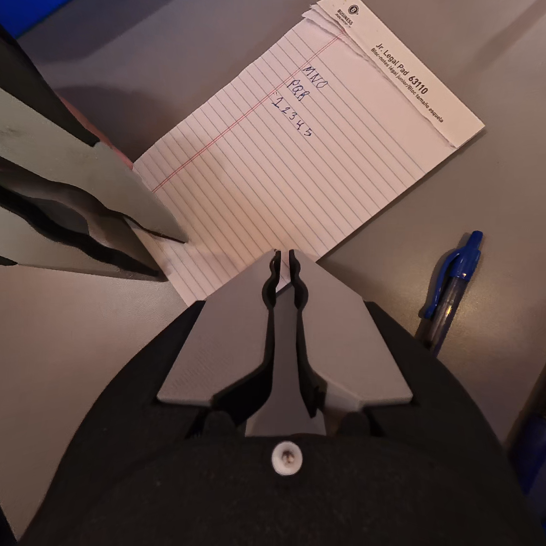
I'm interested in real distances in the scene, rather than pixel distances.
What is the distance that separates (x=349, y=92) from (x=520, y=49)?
100 millimetres

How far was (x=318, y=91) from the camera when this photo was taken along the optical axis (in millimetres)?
169

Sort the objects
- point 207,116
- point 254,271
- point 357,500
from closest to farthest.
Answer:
point 357,500
point 254,271
point 207,116

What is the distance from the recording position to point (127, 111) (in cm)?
19.3

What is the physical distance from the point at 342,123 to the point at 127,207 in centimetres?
13.5

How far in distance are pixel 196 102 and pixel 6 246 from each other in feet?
0.449

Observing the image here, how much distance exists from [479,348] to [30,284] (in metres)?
0.293

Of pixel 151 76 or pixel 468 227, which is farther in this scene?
pixel 151 76

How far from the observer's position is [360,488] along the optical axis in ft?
0.146

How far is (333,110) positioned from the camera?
0.166 meters

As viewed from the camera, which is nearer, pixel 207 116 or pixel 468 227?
pixel 468 227

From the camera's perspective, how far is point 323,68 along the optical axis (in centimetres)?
16.9

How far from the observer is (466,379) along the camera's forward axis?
0.141 meters

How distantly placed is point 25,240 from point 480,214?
0.239 m

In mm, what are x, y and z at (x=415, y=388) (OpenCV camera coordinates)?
(36, 29, 64)

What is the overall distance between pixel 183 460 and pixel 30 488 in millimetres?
226

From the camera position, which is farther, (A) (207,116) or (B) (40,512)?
(A) (207,116)

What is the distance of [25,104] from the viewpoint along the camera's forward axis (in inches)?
4.36

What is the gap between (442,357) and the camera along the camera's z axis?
14.4cm

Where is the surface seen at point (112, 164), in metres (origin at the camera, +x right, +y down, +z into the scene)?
(-0.075, -0.051, 0.130)

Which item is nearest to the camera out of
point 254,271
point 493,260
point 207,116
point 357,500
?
point 357,500

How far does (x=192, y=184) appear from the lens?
0.179 m

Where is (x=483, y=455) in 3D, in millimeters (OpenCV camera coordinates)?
(43, 37, 51)
